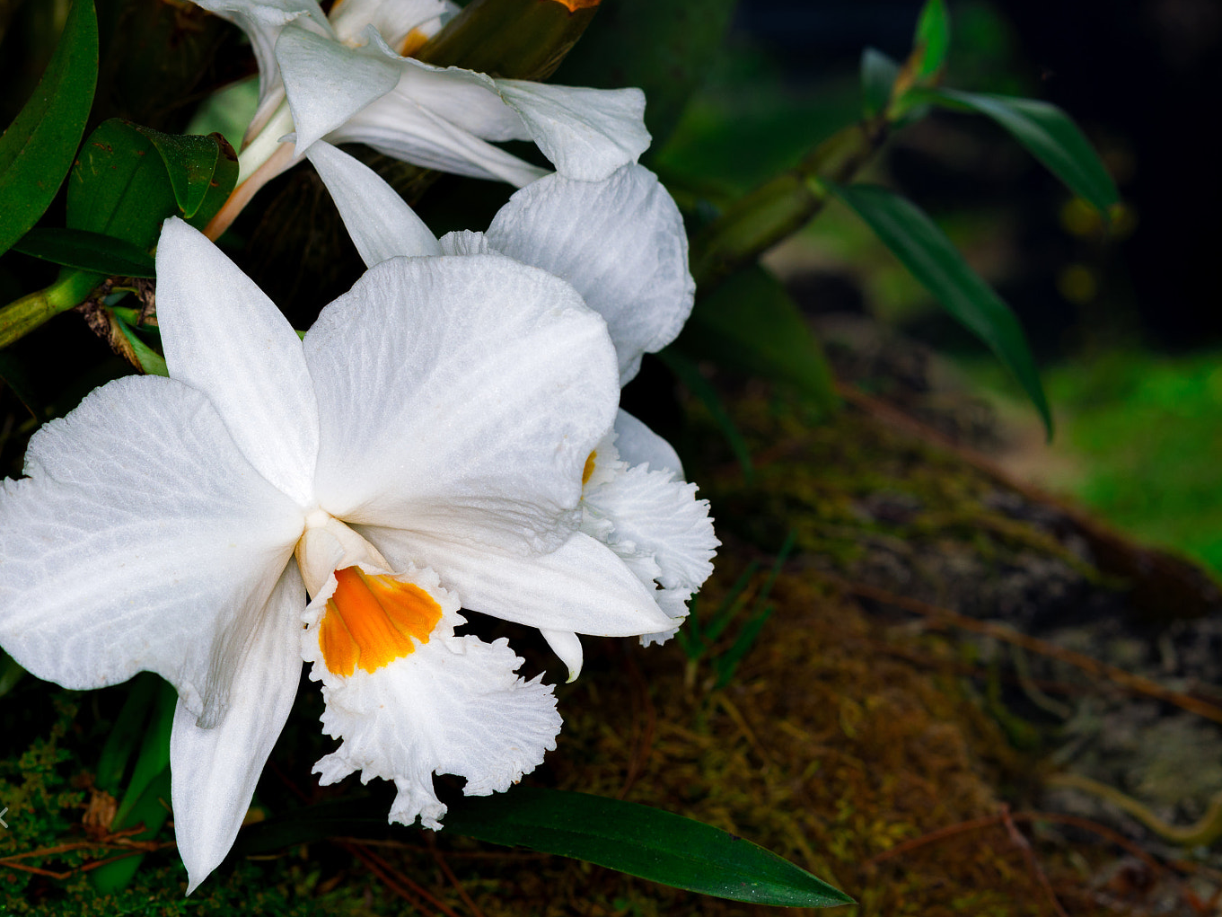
Which is farther away in this picture, point <443, 389> or point <637, 491>?
Point <637, 491>

The orchid petal @ <129, 543> further away than the elongated green leaf @ <587, 842>? Reply YES or NO.
NO

Is point <853, 685> nearer the camera than the white sepal @ <235, 736>, or is it the reverse?
The white sepal @ <235, 736>

Quick one: depth of point <316, 223>?
About 22.3 centimetres

How far apart, point to point, are the white sepal @ <235, 736> and the orchid petal @ <129, 543>?
About 3.4 centimetres

